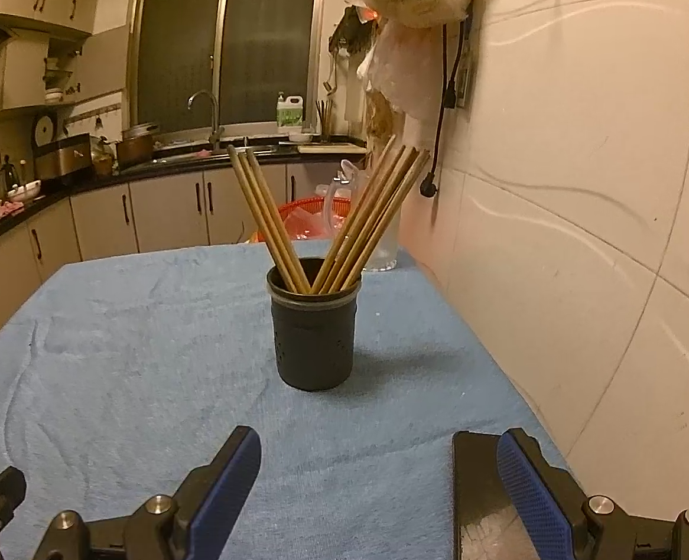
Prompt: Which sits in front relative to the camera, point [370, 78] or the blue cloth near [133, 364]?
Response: the blue cloth near [133, 364]

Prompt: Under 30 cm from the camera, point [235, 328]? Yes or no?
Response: no

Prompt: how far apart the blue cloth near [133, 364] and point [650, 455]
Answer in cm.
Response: about 54.4 cm

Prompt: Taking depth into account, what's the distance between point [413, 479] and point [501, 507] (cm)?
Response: about 6.9 cm

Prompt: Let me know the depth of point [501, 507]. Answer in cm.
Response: about 19.8 cm

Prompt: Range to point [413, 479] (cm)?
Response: about 23.2 cm

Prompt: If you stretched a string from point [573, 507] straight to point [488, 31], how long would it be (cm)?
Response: about 69.2 cm

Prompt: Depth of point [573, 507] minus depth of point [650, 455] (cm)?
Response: about -16.4 cm

